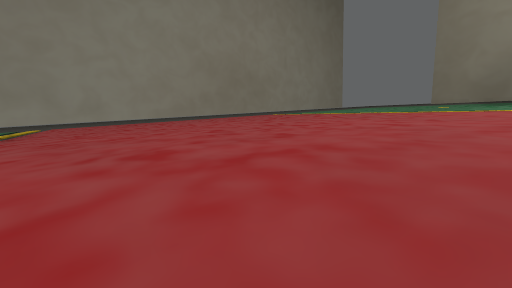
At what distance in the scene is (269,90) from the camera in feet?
16.241

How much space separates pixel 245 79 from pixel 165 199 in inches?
183.42

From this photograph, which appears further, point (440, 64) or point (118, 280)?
point (440, 64)

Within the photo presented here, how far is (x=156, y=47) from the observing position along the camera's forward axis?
355.1 cm

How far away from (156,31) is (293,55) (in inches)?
121.83

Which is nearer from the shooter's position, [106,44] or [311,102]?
[106,44]

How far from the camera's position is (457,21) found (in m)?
3.800

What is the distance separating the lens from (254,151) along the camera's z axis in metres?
0.252

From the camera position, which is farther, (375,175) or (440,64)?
(440,64)

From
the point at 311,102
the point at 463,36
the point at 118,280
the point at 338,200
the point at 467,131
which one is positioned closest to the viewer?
the point at 118,280

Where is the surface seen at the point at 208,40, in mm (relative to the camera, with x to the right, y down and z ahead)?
(-890, -1939, 4030)

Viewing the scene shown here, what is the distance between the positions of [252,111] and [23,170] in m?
4.595

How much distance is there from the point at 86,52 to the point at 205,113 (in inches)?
76.22

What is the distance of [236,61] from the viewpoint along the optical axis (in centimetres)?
440.1

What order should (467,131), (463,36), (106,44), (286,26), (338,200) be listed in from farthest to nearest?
(286,26) > (463,36) > (106,44) > (467,131) > (338,200)

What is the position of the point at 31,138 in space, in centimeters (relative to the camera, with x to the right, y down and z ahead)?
(-62.5, -1.5, 59.9)

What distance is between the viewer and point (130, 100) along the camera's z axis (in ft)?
11.216

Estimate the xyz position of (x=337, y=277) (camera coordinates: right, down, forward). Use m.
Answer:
(0.023, 0.038, 0.061)

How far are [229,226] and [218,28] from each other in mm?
4662

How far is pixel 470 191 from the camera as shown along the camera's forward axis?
0.372ft

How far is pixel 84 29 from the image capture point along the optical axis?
3.019m

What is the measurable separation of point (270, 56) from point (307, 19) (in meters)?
1.584

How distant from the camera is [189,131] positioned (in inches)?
22.49
